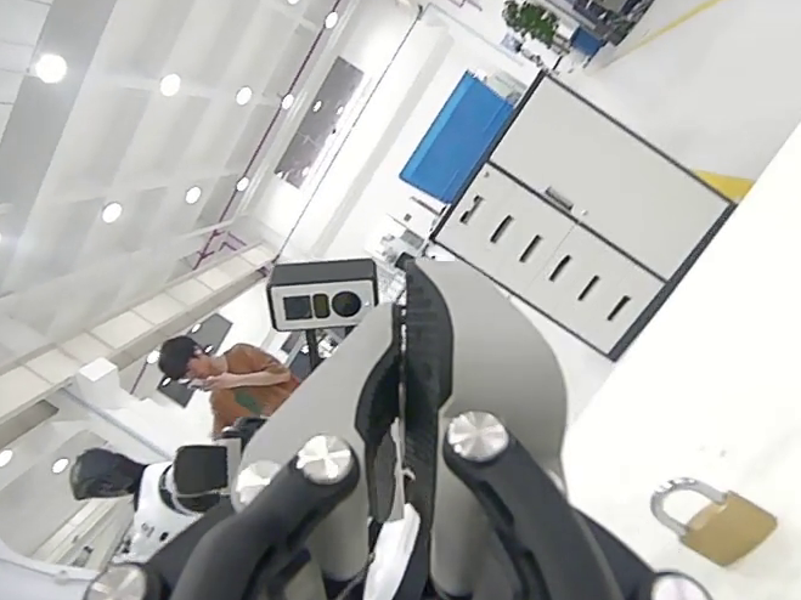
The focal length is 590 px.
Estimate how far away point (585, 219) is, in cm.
228.8
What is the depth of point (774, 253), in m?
0.467
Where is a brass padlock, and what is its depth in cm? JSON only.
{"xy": [732, 522], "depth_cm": 32.4}
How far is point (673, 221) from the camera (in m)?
2.250
